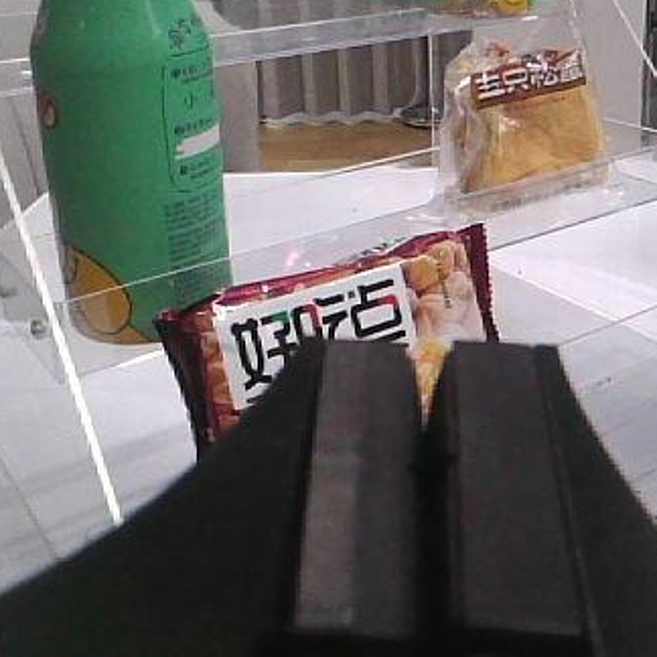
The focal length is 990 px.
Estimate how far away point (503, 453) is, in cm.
9.0
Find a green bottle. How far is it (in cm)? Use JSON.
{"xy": [128, 108], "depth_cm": 35.7}
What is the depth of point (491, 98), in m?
0.481
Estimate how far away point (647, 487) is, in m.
0.453
